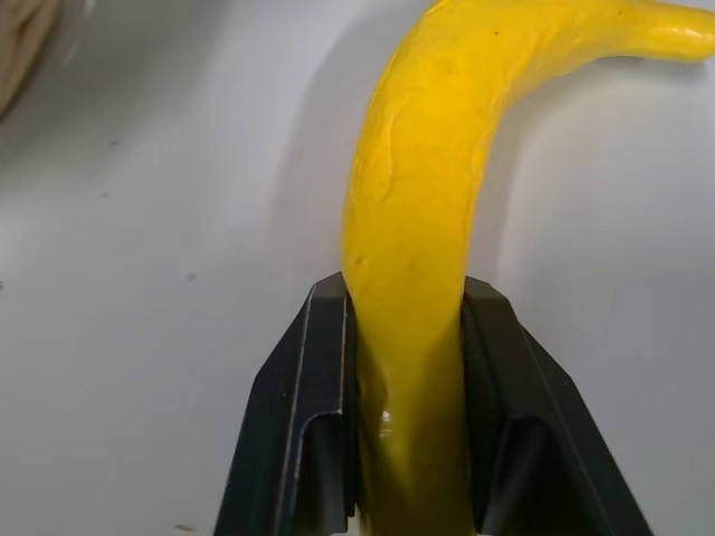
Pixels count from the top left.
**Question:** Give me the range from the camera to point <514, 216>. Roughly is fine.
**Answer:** 106 millimeters

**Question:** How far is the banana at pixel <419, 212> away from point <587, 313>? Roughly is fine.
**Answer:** 52 millimeters

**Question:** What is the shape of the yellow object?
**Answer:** It is long and curved, with a narrow tip at one end.

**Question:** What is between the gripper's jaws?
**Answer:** A yellow banana

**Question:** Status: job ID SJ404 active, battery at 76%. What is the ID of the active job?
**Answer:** The active job ID is SJ404.

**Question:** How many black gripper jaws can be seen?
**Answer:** Two

